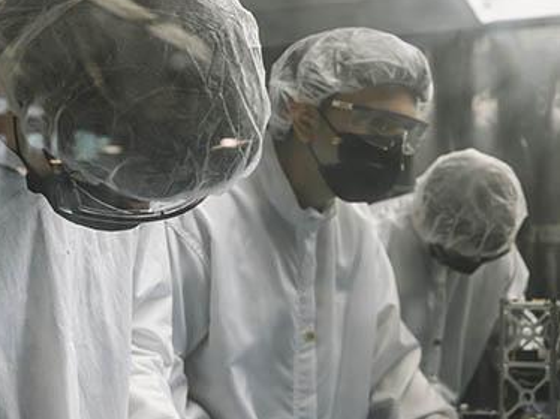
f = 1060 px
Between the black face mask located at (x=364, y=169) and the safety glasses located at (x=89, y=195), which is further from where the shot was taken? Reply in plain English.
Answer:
The black face mask, by depth.
